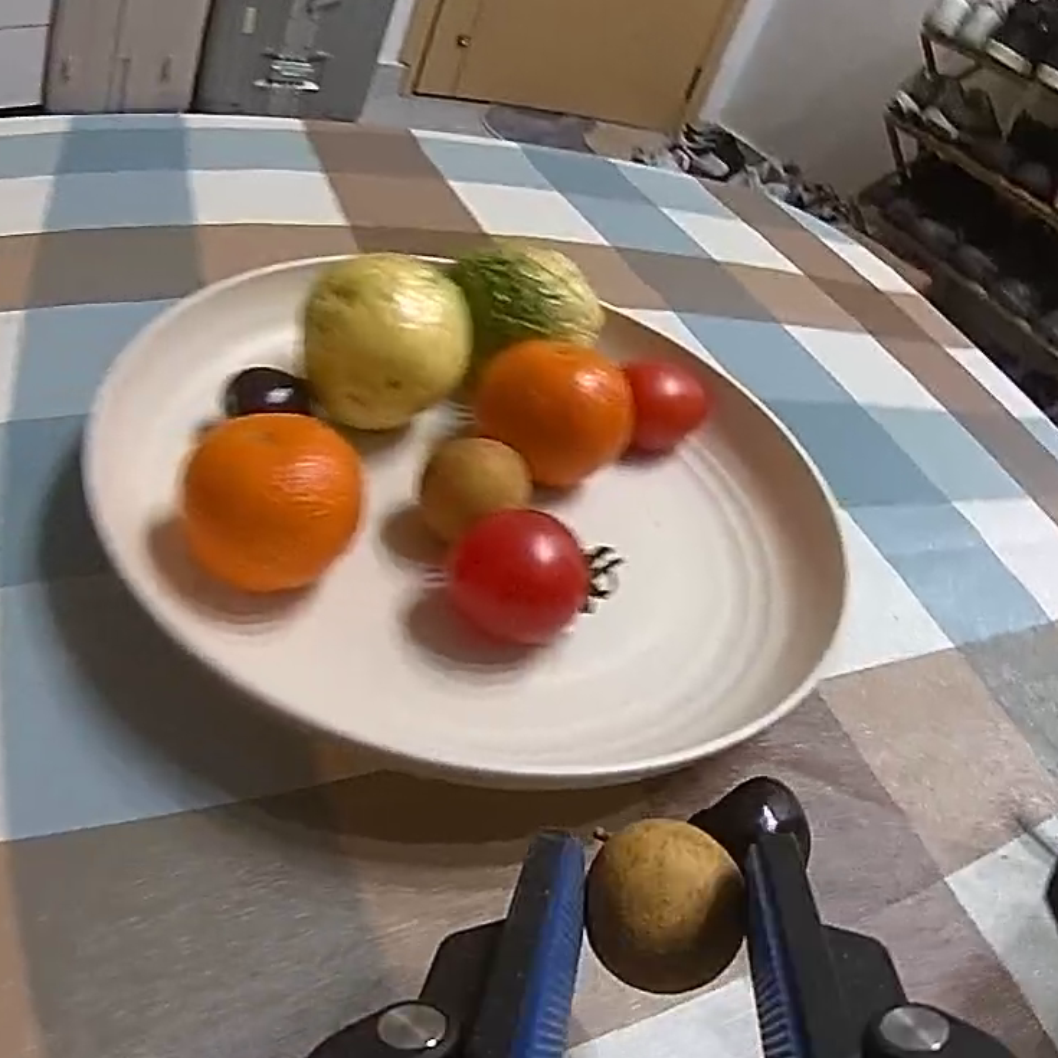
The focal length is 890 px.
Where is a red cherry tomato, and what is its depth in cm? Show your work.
Location: (667, 392)
Edges: (663, 359), (673, 447)
Span in pixels = sqrt((673 - 663)^2 + (447 - 359)^2) = 89 px
Physical span ≈ 3.1 cm
Depth = focal length * physical span / span in pixels = 890 * 3.1 / 89 = 31.0 cm
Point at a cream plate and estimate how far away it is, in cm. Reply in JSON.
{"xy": [706, 645], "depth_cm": 25.3}
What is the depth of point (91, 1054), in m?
0.12
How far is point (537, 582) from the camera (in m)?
0.21
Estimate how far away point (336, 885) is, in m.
0.17
